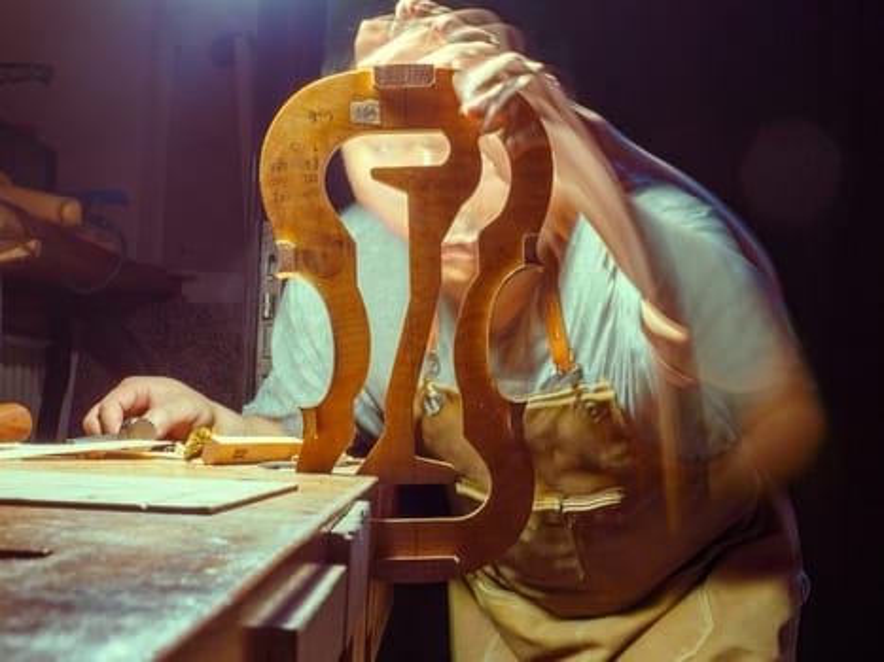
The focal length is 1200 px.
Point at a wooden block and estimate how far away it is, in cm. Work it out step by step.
Location: (250, 449)
Edge pixels: (203, 452), (300, 447)
Size in the image = sqrt((300 - 203)**2 + (452 - 447)**2) = 97 px
Real size ~ 7.4 cm
Depth = focal length * real size / size in the image = 1200 * 7.4 / 97 = 91.5 cm
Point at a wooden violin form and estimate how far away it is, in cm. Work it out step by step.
Location: (347, 311)
Edge pixels: (370, 72), (453, 575)
Size in the image = sqrt((453 - 370)**2 + (575 - 72)**2) = 510 px
Real size ~ 35.2 cm
Depth = focal length * real size / size in the image = 1200 * 35.2 / 510 = 82.8 cm
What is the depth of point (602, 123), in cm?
131.7
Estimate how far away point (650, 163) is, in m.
1.318
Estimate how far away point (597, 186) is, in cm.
125.6
